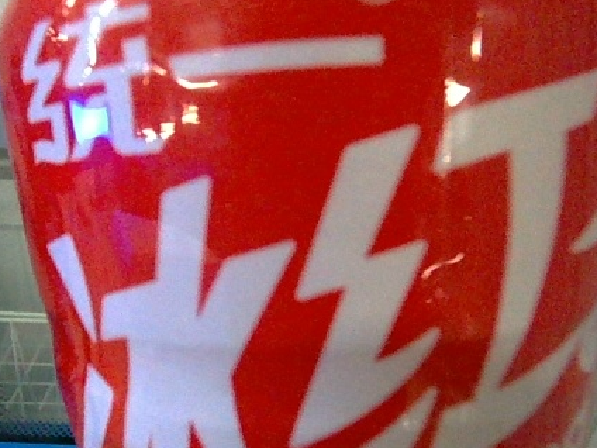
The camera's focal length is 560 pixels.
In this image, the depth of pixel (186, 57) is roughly 62 millimeters.
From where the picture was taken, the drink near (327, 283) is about 63 millimeters away.
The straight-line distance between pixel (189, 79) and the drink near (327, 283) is 27 millimeters.
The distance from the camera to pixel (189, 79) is 62 millimeters.
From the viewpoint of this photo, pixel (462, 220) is 66 millimeters away.
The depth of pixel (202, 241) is 63 millimeters.
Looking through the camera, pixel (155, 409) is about 65 millimeters away.
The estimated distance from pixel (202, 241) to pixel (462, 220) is 30 millimeters.
